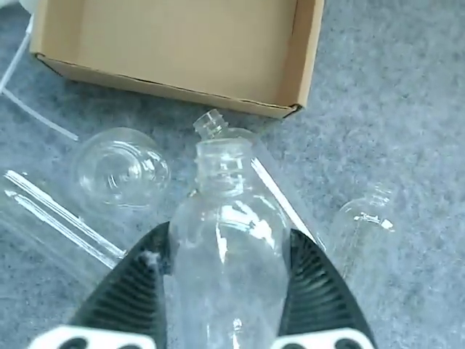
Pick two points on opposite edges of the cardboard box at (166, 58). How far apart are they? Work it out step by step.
Actual size ≈ 15.2 cm
Opposite edges: (38, 58), (314, 58)
Size in pixels = 314 − 38 = 276 px
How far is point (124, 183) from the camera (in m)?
0.219
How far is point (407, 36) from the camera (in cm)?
24.3
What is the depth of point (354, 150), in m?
0.237
